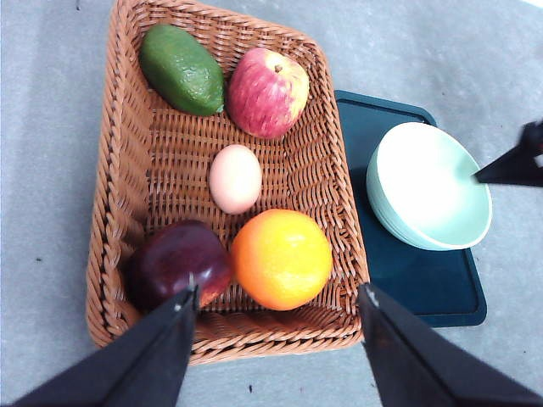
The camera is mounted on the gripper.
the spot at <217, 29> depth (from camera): 0.356 m
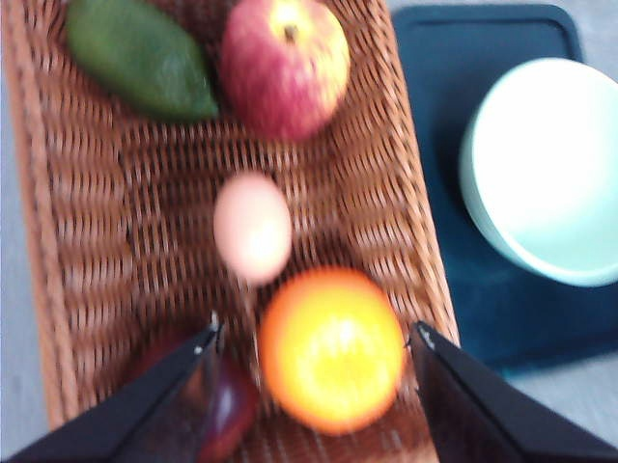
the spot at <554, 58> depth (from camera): 0.353 m
